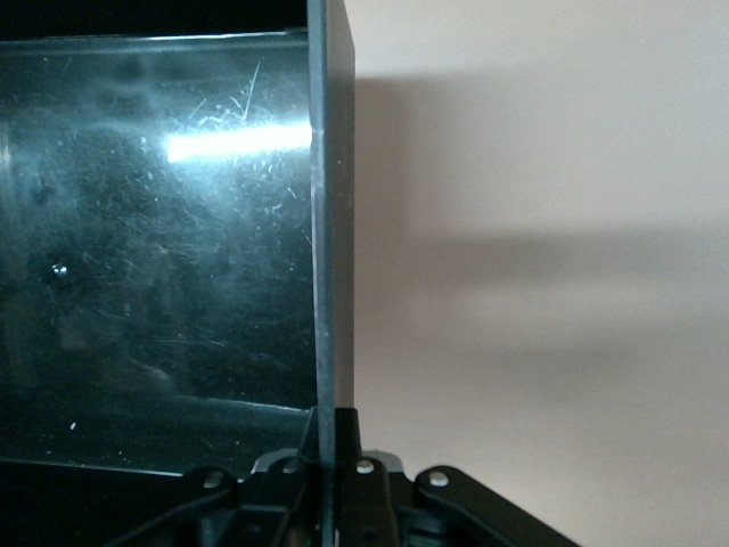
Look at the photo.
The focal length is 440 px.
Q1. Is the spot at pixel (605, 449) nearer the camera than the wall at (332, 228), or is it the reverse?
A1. The wall at (332, 228)

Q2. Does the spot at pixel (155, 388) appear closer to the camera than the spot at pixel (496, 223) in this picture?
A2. Yes

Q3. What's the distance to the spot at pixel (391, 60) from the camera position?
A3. 0.244 m

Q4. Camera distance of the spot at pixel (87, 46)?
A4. 0.183 m

